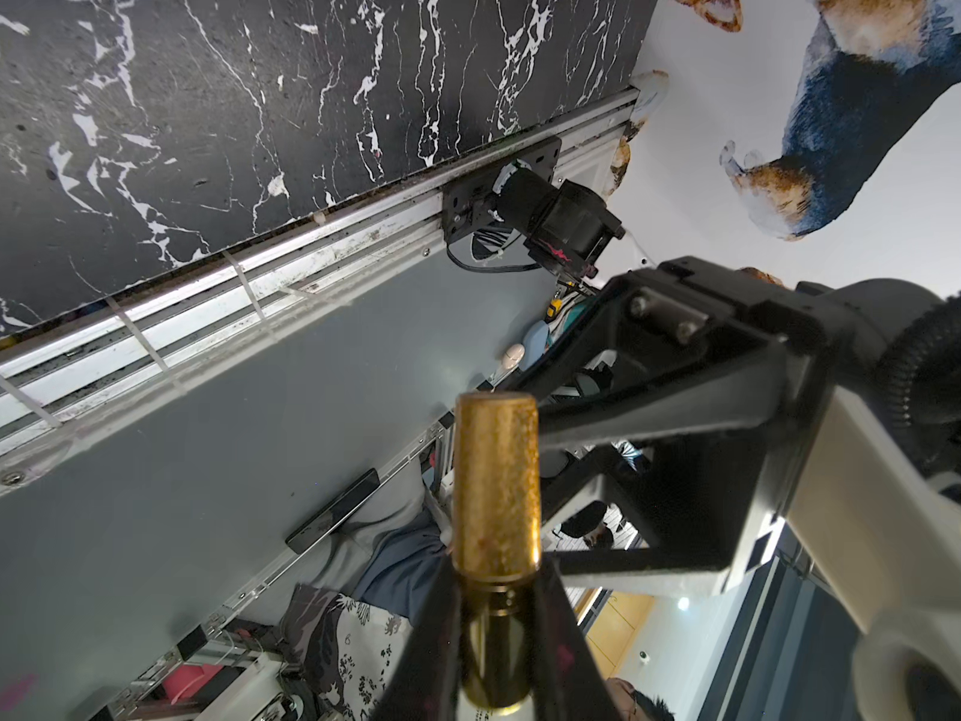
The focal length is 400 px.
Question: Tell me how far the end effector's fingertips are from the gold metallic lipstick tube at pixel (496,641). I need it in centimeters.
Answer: 2.3

